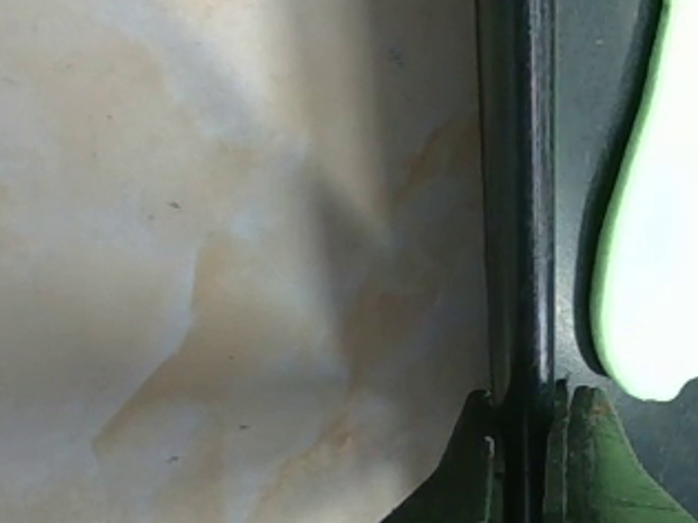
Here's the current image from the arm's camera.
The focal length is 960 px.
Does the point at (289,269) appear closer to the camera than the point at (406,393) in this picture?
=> Yes
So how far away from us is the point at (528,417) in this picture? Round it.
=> 12 cm
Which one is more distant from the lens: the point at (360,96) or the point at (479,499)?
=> The point at (360,96)
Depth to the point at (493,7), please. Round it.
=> 10 cm
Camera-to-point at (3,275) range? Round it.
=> 11 cm
